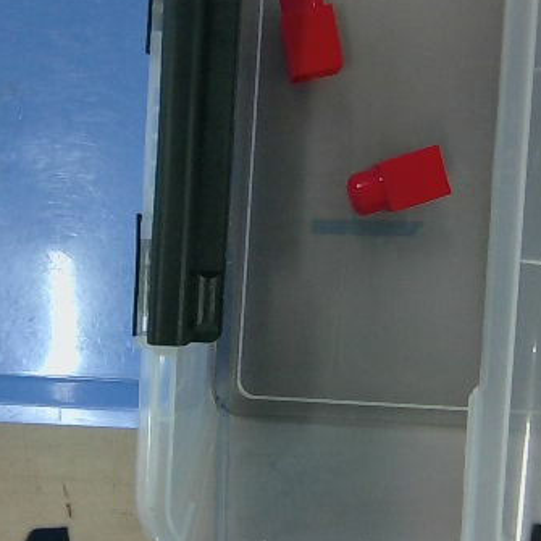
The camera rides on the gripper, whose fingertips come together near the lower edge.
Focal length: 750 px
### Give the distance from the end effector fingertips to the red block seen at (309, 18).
34.8 cm

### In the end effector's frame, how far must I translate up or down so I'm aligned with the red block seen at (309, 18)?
17.3 cm up

